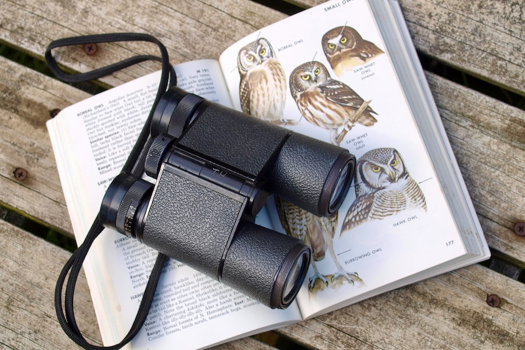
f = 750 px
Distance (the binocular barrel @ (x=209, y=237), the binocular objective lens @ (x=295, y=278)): 0.060 m.
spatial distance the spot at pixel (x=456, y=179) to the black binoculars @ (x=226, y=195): 0.154 m.
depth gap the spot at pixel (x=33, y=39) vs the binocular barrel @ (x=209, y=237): 0.104 m.
